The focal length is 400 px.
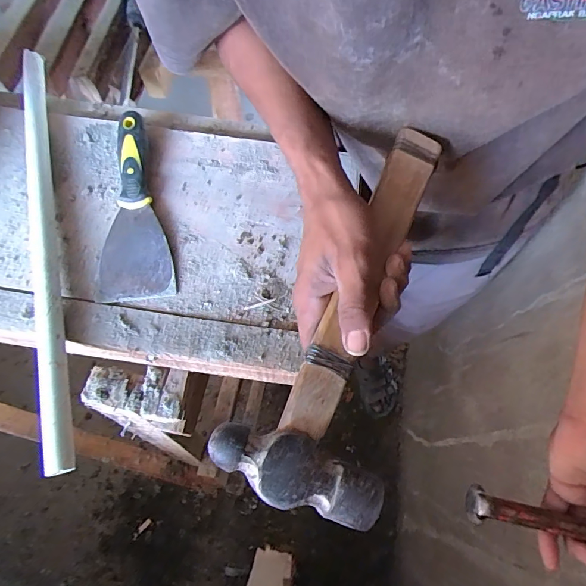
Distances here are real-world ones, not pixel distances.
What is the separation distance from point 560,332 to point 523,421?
0.507 ft

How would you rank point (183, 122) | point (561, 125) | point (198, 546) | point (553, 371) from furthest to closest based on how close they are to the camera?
point (198, 546)
point (553, 371)
point (183, 122)
point (561, 125)

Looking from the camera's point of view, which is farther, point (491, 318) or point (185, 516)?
point (185, 516)

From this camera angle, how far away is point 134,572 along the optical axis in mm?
1076

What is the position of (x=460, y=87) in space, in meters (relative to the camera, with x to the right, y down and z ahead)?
(0.119, -0.146, 0.286)

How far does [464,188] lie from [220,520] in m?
1.128

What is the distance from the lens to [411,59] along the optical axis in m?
0.268

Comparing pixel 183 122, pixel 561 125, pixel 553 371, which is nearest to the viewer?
pixel 561 125

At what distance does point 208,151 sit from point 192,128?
4.0 cm

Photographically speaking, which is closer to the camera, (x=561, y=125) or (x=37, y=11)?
(x=561, y=125)

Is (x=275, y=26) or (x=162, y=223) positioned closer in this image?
(x=275, y=26)

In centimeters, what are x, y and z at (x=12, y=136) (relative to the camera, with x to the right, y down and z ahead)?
(-30.6, -17.1, 44.0)

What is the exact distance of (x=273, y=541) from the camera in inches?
45.25

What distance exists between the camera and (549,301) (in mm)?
611

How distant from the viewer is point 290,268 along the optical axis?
1.257 ft

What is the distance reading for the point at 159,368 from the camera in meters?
0.394

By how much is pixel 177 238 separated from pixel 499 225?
0.382 meters

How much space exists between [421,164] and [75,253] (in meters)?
0.328

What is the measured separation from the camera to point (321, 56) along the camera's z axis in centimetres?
27.7

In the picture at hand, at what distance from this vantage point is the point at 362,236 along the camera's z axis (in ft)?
0.880

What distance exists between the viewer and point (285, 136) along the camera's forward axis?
32.2cm

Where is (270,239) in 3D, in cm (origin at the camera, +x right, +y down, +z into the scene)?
(-2.2, -5.3, 39.5)

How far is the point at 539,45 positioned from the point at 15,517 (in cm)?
148.4
